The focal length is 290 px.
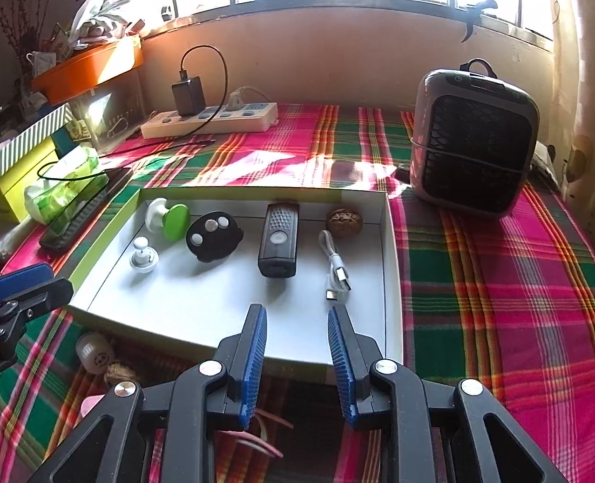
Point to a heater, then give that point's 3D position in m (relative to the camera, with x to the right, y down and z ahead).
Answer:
(474, 143), at (0.150, -0.083, 0.199)

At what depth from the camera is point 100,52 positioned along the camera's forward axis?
1.174 feet

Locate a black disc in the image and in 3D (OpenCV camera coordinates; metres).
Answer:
(213, 236), at (-0.068, -0.004, 0.225)

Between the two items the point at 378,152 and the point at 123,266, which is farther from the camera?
the point at 378,152

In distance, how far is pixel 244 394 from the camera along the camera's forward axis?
0.072m

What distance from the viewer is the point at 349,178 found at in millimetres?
306

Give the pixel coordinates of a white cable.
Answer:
(336, 273)

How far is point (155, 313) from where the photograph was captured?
195mm

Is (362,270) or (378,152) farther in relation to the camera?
(378,152)

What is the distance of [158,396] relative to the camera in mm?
67

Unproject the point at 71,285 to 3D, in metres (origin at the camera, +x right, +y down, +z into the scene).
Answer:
(-0.145, 0.028, 0.141)

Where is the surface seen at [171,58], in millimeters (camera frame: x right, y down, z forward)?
(-279, -405, 496)

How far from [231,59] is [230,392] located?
1.958 ft

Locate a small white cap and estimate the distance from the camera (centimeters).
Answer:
(95, 351), 14.8 centimeters

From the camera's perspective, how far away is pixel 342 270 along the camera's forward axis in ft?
0.628

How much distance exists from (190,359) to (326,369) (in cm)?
8.8

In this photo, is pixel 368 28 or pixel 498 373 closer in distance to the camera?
pixel 498 373

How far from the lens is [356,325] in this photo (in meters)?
0.181

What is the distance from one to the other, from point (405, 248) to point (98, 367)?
0.255 meters

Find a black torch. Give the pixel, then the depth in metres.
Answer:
[279, 239], 0.211 metres

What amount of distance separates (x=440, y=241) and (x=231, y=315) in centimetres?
18.4

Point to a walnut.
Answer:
(120, 374)

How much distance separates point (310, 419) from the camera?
0.140 m
